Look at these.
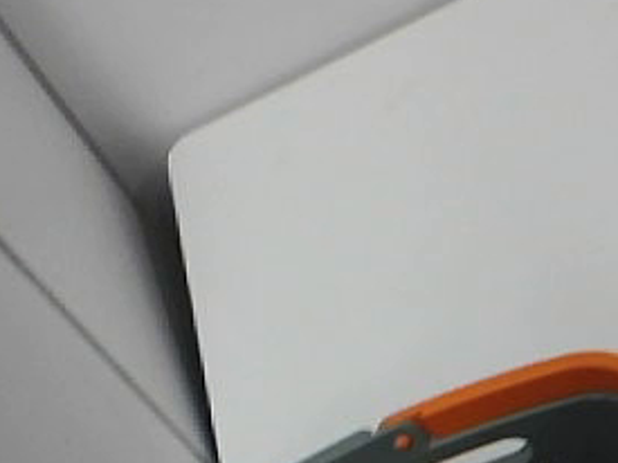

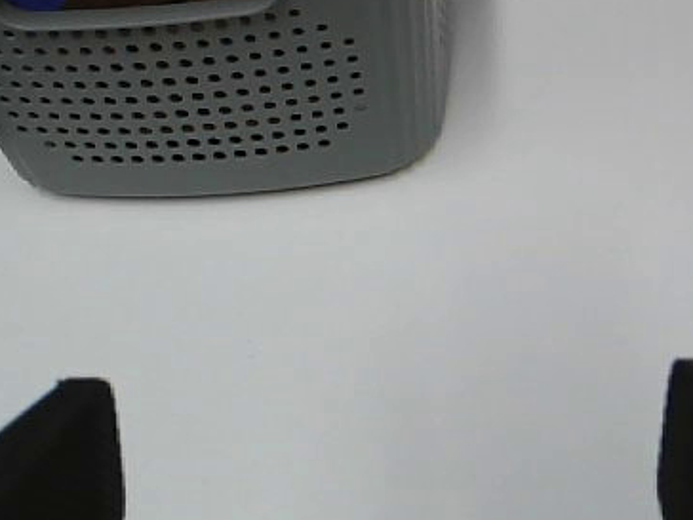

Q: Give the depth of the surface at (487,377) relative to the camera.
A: About 40.6 cm.
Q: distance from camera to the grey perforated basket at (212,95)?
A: About 42.0 cm.
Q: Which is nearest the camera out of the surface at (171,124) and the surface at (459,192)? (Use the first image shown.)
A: The surface at (459,192).
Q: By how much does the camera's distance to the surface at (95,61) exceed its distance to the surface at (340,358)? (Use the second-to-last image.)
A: About 22.2 cm.
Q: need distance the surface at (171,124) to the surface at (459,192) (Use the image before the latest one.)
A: About 34.3 cm.
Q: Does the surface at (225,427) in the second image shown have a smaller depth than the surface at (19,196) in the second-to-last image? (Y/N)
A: Y.
